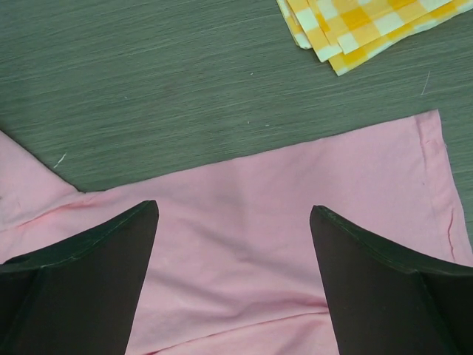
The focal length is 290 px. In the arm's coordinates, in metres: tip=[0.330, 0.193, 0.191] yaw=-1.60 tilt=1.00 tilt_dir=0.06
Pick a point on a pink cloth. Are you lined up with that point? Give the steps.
Pink cloth: at (232, 288)
Where the gripper would land if it went straight down: (257, 212)
Offset right in the picture ≈ -0.027 m
Offset up in the picture ≈ -0.082 m
Picture right, in the arm's axes = (cos(yaw), sin(yaw)) = (cos(-1.60), sin(-1.60)) = (-0.029, -1.000)
Picture up, in the arm's axes = (-sin(yaw), cos(yaw)) = (1.000, -0.029)
Move = offset right · picture right + offset up · picture up = -0.027 · (-0.029, -1.000) + (-0.082) · (1.000, -0.029) = (-0.081, 0.029) m
Target = tip + move = (0.330, 0.193) + (-0.081, 0.029) = (0.249, 0.222) m
Distance to move = √((-0.081)² + 0.029²) = 0.086 m
Lined up (within 0.02 m)? 0.086 ≥ 0.02, so no
